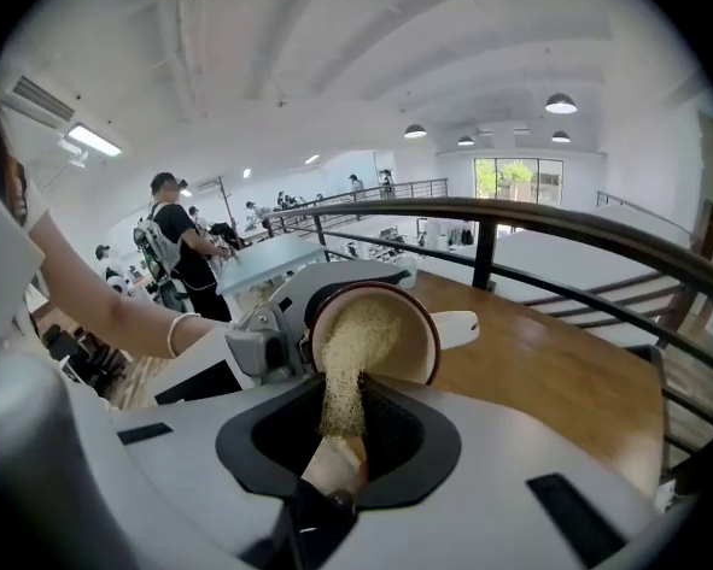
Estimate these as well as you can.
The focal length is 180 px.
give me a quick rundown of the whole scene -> A gripper in the foreground has a straw-coloured, bristly-looking item reaching into a round, dark-rimmed vessel. Behind it are a brown wooden tabletop and dark railings in a bright white room. Several people are in the background, including one in a dark cap and dark shirt with a backpack.
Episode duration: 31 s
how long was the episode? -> 31 s
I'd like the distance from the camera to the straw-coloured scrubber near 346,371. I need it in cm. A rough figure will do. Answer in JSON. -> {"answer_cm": 10}
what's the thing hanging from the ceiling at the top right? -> a dome-shaped pendant lamp
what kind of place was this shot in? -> a large, white-walled indoor workspace
